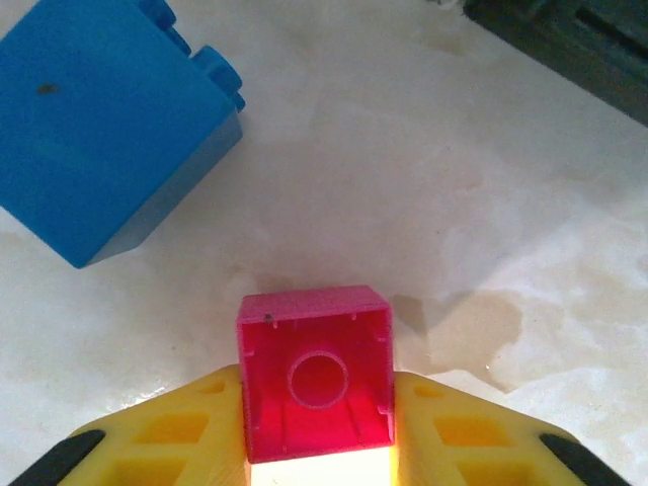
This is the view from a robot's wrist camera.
Camera-to-pink lego at 316,370 range? Give it in inches.
=> Approx. 3 inches
If I'm looking through this camera, how far away is point 500,208? Give it in inches.
=> Approx. 4 inches
How far is point 548,277 from where the picture was taken? Give it in inches.
=> Approx. 4 inches
